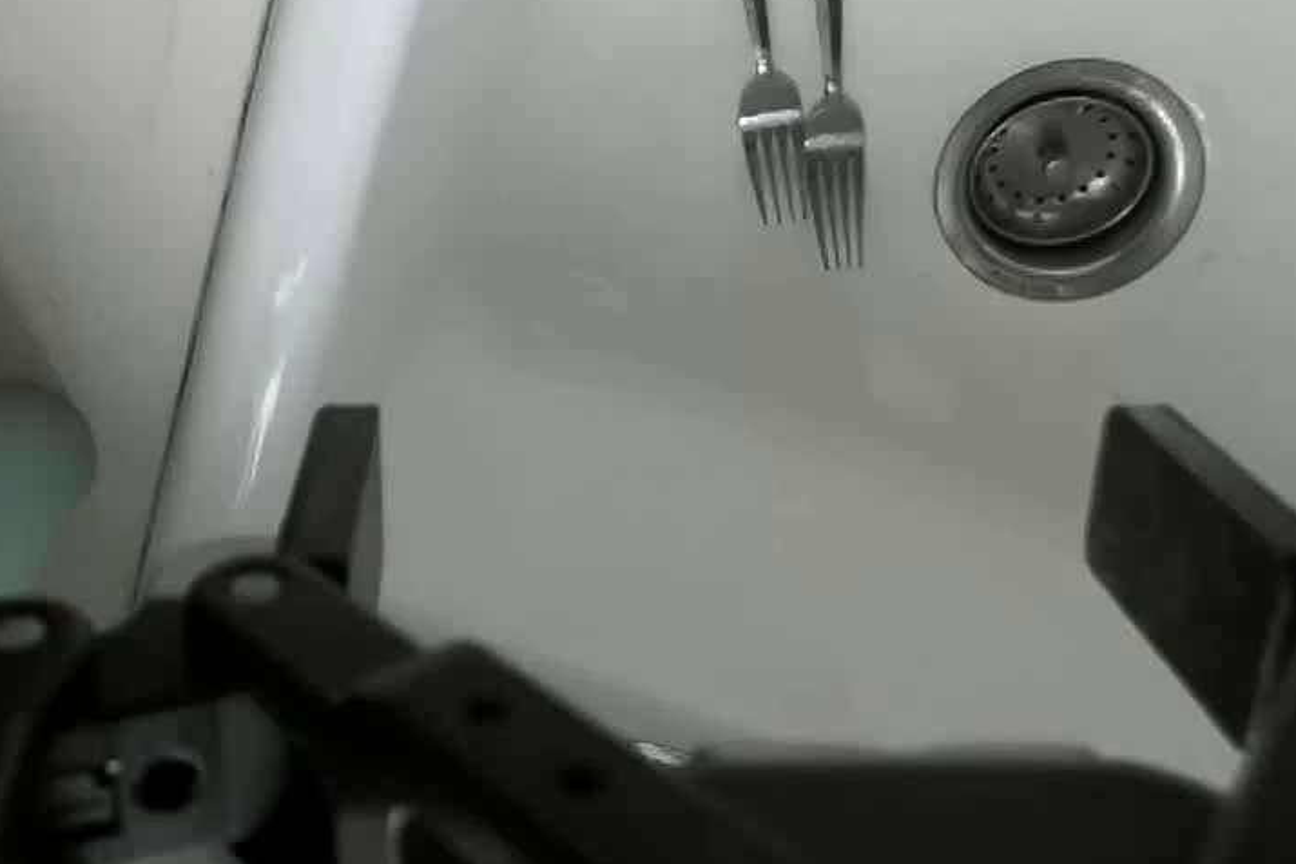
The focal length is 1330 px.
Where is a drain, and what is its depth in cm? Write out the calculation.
Position in the image: (1073, 158)
Edge pixels: (936, 179), (1202, 179)
Apparent span = 1202 - 936 = 266 px
Actual span ~ 11.3 cm
Depth = focal length * actual span / apparent span = 1330 * 11.3 / 266 = 56.5 cm
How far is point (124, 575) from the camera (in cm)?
52.7
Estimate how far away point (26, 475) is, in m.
0.46
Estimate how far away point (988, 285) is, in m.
0.61
